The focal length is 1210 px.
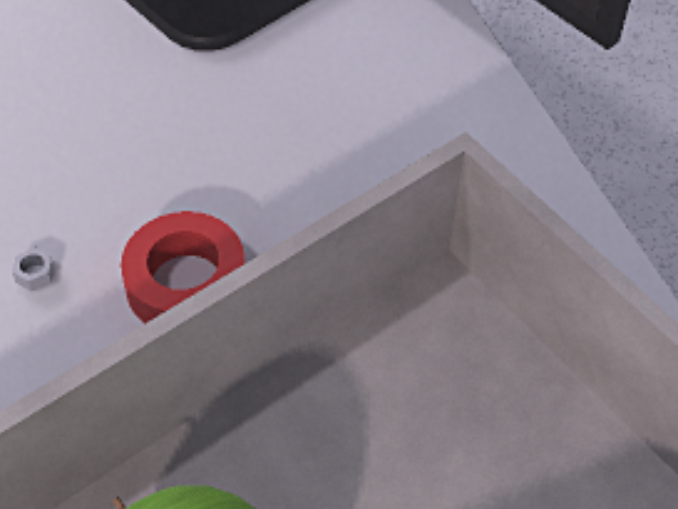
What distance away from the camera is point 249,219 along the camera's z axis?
0.581 meters

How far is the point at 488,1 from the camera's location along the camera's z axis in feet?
5.837

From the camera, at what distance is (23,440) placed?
443 millimetres

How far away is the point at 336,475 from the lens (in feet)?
1.644

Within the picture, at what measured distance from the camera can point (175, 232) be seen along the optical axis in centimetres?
55.2

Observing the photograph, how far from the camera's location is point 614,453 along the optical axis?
0.509 meters

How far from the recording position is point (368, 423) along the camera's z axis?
1.690ft
